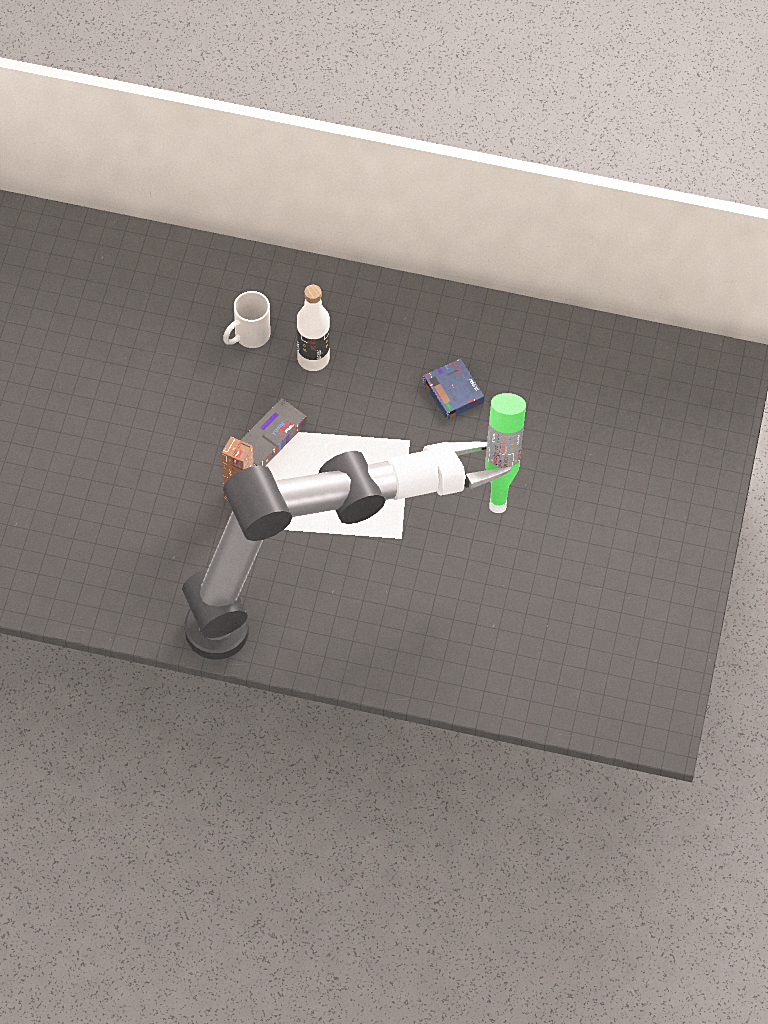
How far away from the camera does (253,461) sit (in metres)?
5.35

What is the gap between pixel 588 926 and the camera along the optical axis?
18.488ft

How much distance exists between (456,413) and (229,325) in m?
0.45

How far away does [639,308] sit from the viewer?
5.55 meters

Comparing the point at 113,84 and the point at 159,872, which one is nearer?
the point at 113,84

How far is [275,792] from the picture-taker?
575.3 cm

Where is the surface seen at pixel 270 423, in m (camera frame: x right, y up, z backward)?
(-0.209, 0.163, -5.384)

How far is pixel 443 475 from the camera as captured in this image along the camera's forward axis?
501.2cm

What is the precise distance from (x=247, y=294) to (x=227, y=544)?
0.69 m

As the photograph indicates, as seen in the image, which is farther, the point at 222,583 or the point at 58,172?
the point at 58,172

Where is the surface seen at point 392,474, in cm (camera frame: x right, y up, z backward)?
(1.5, 6.4, -499.8)

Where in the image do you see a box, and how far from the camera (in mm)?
[453,389], 5428 mm

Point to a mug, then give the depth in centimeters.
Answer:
(250, 320), 540.9 centimeters

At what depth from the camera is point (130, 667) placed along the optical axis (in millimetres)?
5874

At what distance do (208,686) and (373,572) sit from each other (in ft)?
2.33

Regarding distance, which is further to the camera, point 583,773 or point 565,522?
point 583,773

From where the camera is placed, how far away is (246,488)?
190.01 inches

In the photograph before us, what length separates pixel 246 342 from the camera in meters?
5.48

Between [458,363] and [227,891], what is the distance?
1121mm
